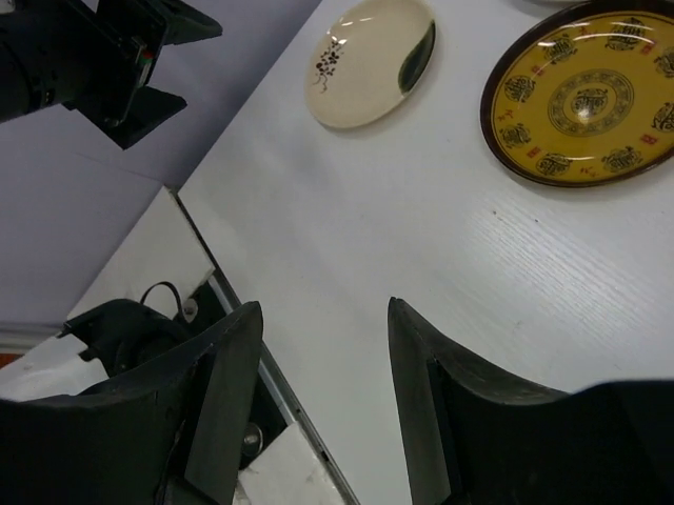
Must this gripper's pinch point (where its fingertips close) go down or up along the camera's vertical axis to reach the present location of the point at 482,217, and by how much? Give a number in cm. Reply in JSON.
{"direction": "up", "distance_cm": 5.0}

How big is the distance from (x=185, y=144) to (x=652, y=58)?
0.512 m

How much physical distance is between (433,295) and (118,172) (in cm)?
44.2

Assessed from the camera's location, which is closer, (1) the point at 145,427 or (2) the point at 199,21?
(1) the point at 145,427

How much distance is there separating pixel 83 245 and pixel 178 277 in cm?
17.8

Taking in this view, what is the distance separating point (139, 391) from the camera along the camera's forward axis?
7.0cm

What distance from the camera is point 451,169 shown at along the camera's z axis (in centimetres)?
35.7

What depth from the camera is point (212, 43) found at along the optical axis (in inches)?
19.66

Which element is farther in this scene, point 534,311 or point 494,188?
point 494,188

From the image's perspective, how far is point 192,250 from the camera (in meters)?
0.518

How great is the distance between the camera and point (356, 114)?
423 mm

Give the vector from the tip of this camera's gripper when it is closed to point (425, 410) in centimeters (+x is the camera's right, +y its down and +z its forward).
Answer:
(2.2, 1.0, -7.0)

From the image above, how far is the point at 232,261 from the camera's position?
480 millimetres

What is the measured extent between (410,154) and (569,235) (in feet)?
0.505

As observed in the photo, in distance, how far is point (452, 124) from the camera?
1.204 ft

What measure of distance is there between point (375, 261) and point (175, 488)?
312 millimetres

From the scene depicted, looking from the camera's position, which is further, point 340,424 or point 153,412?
point 340,424

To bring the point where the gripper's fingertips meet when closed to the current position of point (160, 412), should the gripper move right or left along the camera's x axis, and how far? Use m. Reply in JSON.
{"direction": "left", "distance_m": 0.023}

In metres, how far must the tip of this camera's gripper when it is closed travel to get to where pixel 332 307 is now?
0.241

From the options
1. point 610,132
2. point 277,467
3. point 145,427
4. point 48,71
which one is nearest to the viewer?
point 145,427

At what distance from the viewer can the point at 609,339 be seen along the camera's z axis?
0.873 ft

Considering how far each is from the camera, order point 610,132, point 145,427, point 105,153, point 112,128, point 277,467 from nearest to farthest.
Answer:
point 145,427 → point 610,132 → point 112,128 → point 277,467 → point 105,153

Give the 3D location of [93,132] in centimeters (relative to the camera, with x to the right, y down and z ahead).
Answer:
(-29.3, -14.8, 49.2)

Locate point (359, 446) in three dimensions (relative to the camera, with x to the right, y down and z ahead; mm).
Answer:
(17, 157, 341)

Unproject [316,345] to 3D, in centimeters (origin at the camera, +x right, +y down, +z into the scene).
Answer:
(-2.1, 8.4, 38.8)

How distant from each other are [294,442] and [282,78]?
0.411 metres

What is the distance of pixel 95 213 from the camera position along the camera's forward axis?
562 millimetres
